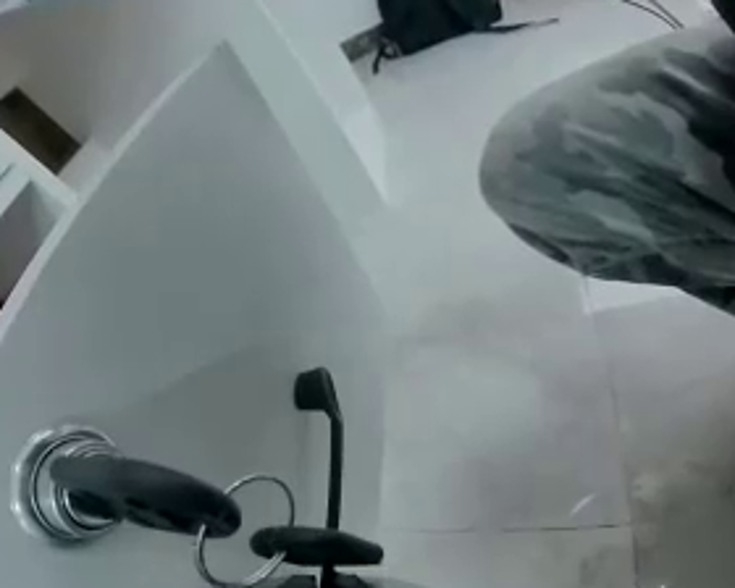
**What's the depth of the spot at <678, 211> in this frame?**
Around 187 millimetres.

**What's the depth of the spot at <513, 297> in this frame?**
Around 564 millimetres.

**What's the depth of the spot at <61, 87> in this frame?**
Around 616 millimetres.

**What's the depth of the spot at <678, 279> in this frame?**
Around 216 millimetres.

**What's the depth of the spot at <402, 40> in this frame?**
Around 1336 millimetres.

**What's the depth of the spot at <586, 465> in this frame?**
Around 381 millimetres.

